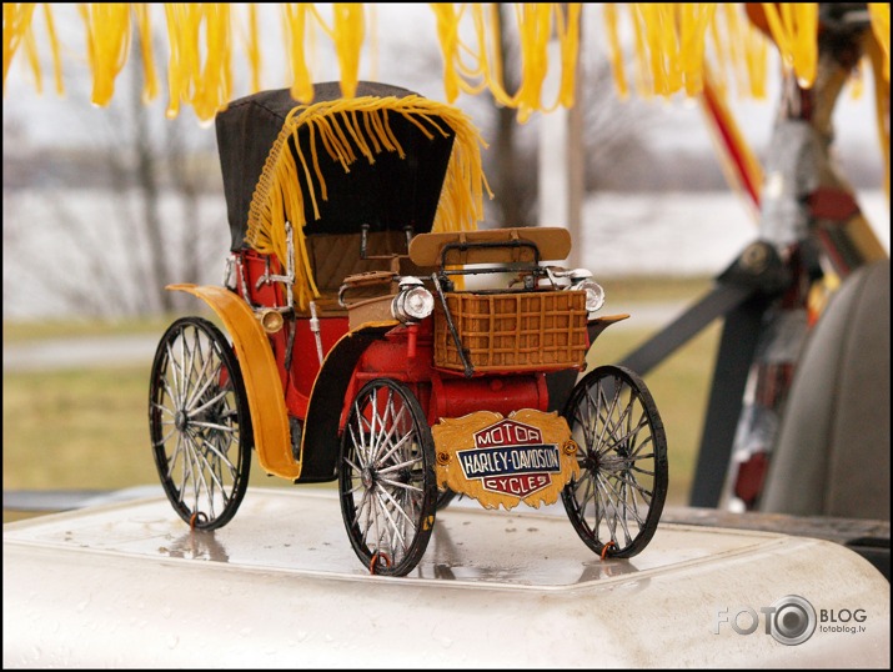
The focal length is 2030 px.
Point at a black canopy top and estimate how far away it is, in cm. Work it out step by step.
Location: (346, 189)
Endpoints: (219, 149), (444, 179)
Size in pixels = sqrt((444 - 219)^2 + (179 - 149)^2) = 227 px
Physical size: about 10.3 cm
Distance = focal length * physical size / size in pixels = 2030 * 10.3 / 227 = 92.1 cm
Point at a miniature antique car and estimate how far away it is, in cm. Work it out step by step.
Location: (396, 341)
Endpoints: (227, 210), (651, 536)
Size in pixels = sqrt((651 - 227)^2 + (536 - 210)^2) = 535 px
Physical size: about 23.5 cm
Distance = focal length * physical size / size in pixels = 2030 * 23.5 / 535 = 89.2 cm
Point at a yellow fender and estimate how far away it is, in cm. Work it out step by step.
Location: (256, 379)
Endpoints: (221, 289), (294, 479)
Size in pixels = sqrt((294 - 221)^2 + (479 - 289)^2) = 204 px
Physical size: about 9.1 cm
Distance = focal length * physical size / size in pixels = 2030 * 9.1 / 204 = 90.6 cm
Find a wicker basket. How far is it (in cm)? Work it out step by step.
Location: (513, 331)
Endpoints: (435, 334), (585, 327)
Size in pixels = sqrt((585 - 435)^2 + (334 - 327)^2) = 150 px
Physical size: about 6.1 cm
Distance = focal length * physical size / size in pixels = 2030 * 6.1 / 150 = 82.6 cm
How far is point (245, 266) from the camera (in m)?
0.946
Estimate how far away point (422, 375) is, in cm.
85.5
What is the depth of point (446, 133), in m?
0.920
